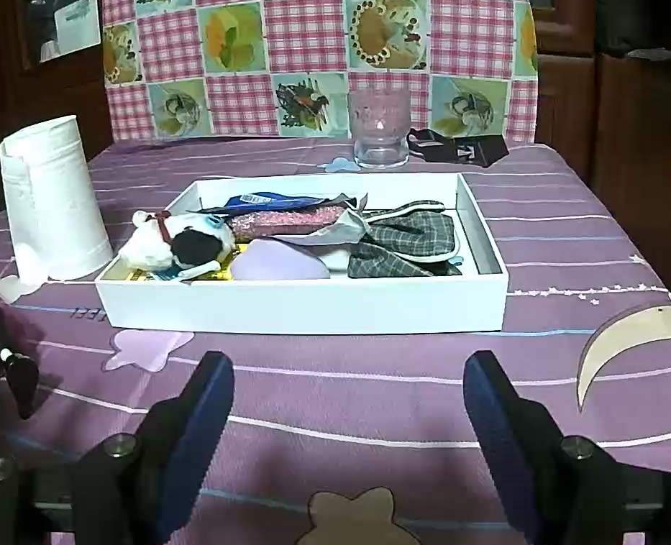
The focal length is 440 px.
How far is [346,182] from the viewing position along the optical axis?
0.41 metres

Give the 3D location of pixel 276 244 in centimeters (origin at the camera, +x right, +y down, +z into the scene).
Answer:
(-4.1, -1.9, 30.3)

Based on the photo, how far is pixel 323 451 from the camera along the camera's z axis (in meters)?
0.20

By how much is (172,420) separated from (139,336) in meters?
0.22

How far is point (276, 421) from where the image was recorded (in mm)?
215

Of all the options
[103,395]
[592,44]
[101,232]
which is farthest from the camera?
[592,44]

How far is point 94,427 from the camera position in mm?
210

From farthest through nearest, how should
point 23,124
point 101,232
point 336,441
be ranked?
point 23,124, point 101,232, point 336,441

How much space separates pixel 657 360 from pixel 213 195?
416mm

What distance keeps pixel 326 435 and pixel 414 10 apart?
56.3cm

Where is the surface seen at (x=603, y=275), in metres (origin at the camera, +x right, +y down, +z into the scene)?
(0.208, 0.004, 0.299)

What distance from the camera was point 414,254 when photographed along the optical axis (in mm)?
263

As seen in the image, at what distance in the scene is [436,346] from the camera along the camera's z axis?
0.25m

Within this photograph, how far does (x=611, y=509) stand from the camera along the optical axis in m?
0.06

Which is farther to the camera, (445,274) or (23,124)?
(23,124)

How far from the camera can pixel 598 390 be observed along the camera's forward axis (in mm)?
205

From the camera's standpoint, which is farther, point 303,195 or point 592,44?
point 592,44

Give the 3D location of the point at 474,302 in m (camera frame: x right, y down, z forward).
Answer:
(0.080, 0.018, 0.248)

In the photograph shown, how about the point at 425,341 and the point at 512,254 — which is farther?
the point at 512,254

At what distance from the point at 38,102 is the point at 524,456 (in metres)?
1.10

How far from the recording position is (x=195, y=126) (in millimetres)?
737

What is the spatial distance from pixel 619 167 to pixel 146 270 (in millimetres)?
698

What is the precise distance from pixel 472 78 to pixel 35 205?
0.58 meters
